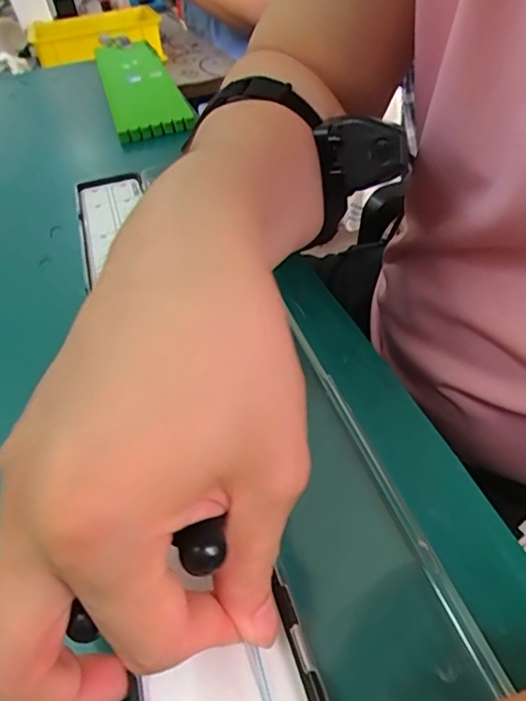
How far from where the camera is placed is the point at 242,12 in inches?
43.43

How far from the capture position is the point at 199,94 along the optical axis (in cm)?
91.0

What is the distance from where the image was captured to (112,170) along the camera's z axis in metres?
1.018

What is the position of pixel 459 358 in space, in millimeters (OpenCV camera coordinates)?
(127, 5, 334)

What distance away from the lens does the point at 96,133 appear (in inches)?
38.05

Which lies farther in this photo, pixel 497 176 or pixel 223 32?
pixel 223 32

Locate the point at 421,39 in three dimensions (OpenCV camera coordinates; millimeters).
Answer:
(83, -162, 270)

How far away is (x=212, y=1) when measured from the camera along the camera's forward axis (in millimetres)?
1060

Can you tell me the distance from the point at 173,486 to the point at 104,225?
32.4 centimetres

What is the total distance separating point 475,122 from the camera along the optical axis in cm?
25.3

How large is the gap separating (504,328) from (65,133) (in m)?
0.818

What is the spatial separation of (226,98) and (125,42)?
1.970 ft

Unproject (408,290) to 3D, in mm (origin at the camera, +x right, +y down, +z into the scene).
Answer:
(105, -43, 372)

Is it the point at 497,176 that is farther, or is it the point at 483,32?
the point at 497,176

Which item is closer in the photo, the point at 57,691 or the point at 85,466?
the point at 85,466

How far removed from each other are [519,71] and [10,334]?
49.6 cm

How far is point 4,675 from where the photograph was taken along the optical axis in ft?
0.434

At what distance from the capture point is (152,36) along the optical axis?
38.18 inches

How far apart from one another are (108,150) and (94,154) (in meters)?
0.052

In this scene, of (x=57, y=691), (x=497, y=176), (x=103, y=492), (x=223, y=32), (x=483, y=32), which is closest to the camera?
(x=103, y=492)

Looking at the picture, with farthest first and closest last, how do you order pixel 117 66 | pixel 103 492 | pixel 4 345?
pixel 117 66, pixel 4 345, pixel 103 492

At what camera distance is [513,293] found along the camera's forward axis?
0.281m
